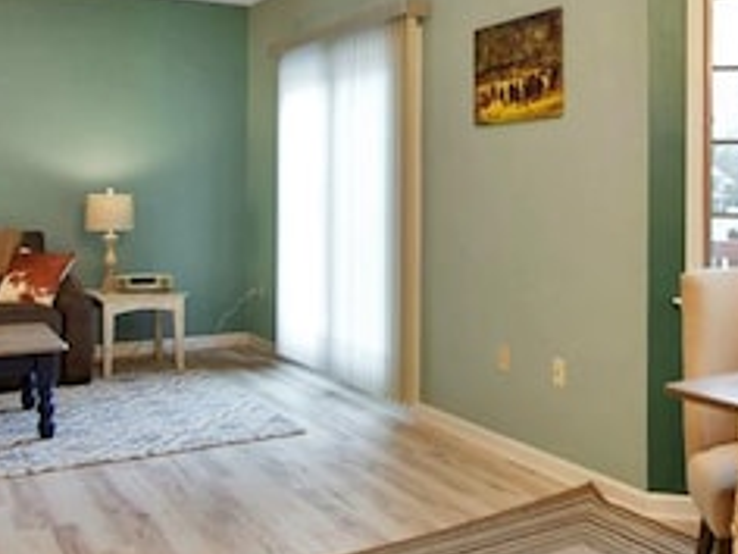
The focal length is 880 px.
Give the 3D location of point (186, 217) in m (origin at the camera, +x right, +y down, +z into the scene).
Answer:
(-1.27, -0.46, 6.66)

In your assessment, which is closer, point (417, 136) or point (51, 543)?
point (51, 543)

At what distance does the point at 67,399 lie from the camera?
5206 mm

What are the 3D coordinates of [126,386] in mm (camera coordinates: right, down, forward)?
(-1339, 596, 5479)

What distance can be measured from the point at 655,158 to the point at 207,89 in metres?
4.31

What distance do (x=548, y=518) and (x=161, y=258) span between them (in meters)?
4.14

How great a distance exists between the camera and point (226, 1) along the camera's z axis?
21.5ft

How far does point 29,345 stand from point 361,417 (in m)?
1.58

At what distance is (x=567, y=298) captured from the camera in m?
3.53

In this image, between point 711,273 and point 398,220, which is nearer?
point 711,273

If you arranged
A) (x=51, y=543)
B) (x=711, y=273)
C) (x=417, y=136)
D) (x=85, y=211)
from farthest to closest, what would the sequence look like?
(x=85, y=211), (x=417, y=136), (x=51, y=543), (x=711, y=273)

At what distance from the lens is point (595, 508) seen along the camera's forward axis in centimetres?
324

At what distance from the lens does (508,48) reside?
3751mm

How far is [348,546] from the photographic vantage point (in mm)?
3064

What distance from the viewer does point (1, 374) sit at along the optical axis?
4429mm

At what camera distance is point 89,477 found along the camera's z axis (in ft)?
12.7

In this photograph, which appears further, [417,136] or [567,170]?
[417,136]

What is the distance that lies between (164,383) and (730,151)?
12.0ft

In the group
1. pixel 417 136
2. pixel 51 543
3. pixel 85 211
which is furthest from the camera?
pixel 85 211

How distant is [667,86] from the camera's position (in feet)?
9.87

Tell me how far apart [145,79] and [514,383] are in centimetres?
386

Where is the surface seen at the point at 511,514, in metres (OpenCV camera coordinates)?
(0.53, 0.84, 3.22)

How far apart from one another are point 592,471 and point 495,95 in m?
1.65
